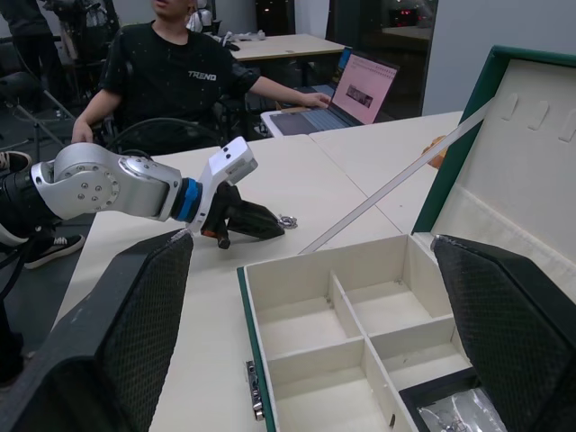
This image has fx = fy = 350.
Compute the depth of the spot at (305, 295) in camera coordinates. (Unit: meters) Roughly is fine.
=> The spot at (305, 295) sits 0.34 meters from the camera.
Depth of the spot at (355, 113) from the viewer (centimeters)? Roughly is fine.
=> From where the picture was taken, the spot at (355, 113) is about 114 centimeters away.
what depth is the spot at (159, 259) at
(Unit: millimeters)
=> The distance from the camera to the spot at (159, 259) is 77 millimeters.
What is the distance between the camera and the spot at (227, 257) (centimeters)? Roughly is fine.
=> The spot at (227, 257) lies at roughly 41 centimeters from the camera.
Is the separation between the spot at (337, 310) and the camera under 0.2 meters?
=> no
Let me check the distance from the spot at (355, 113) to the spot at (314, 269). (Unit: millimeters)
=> From the spot at (355, 113) to the spot at (314, 269) it is 920 millimeters.
